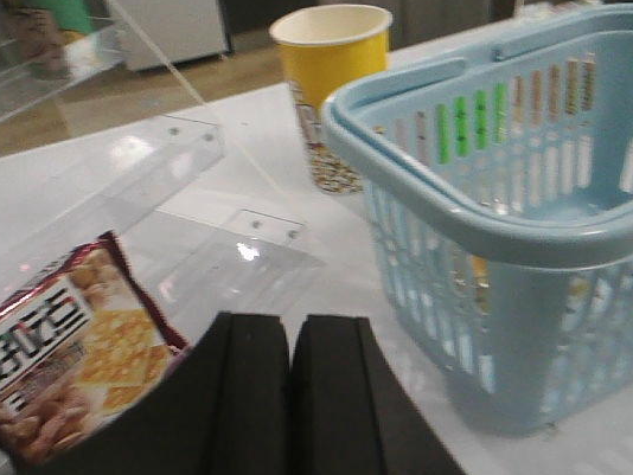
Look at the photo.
Estimate the camera's range to pixel column 420, row 319. [millimeters] A rough figure will do. Reply in plain English.
Around 438 millimeters.
Distance of pixel column 429, row 395 from the lens (millimeters)? A rough figure will do. Reply in plain English.
Roughly 424 millimeters.
How big is the depth gap between pixel column 308, row 207 and pixel column 458, row 368 (millimeters)? A rough figure will do. Reply in plain English.
232 millimeters farther.
Estimate the distance between the camera and pixel column 377, row 456. [millimeters] A rough figure will do. Reply in plain English.
I'd estimate 77 millimeters.
Let me know the depth of pixel column 541, row 442. [millimeters] A rough figure will do. Reply in plain English.
I'd estimate 388 millimeters.
What's the range from the camera to pixel column 30, row 283 (millimeters)? A rough figure will do. Reply in plain English.
Roughly 384 millimeters.
What distance is there between pixel column 458, row 368 and pixel column 308, row 207 (millimeters)? A rough figure will do. Reply in plain English.
About 284 millimeters, straight-line.
